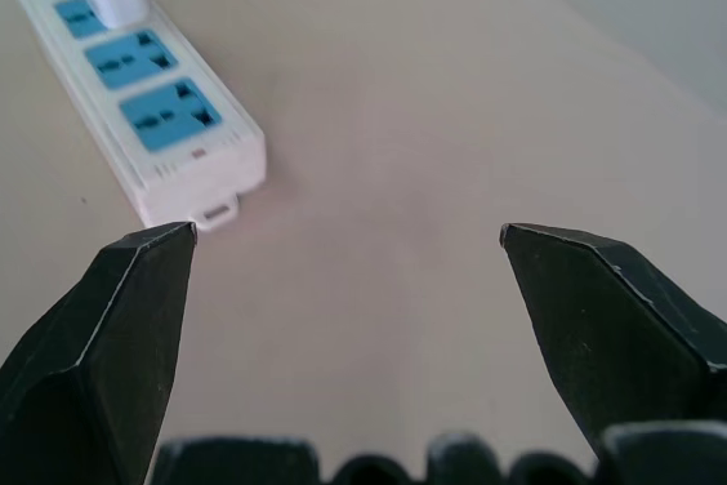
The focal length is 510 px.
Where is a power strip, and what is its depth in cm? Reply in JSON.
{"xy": [183, 150], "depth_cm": 20.5}
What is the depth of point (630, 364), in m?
0.067
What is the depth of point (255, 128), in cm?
21.8
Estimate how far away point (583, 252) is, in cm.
7.7
